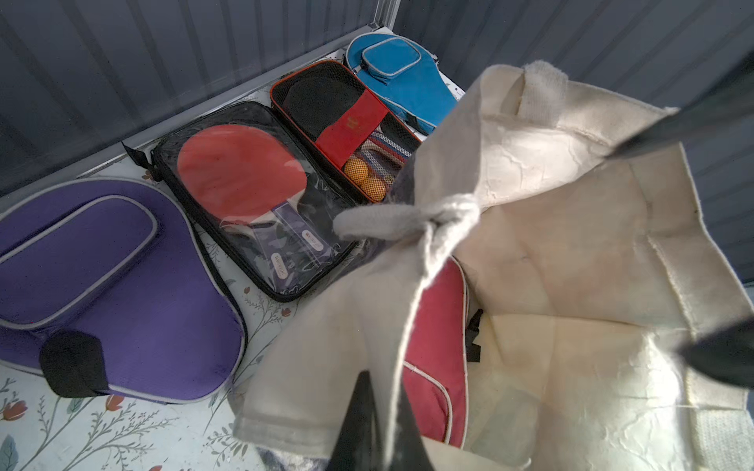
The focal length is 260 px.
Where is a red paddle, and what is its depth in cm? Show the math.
Pixel: (239, 170)
Edge pixels: (201, 131), (321, 260)
Size in pixels = √((321 − 201)² + (260 − 131)²) = 176 px
Real size ≈ 24.0 cm
Distance = focal length × real size ÷ size in pixels = 260 × 24.0 ÷ 176 = 35.5 cm
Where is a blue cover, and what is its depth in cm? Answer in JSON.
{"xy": [394, 66], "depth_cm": 52.8}
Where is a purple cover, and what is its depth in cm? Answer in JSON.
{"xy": [166, 324], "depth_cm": 28.4}
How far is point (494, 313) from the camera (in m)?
0.332
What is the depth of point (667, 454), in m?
0.180
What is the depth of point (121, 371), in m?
0.259
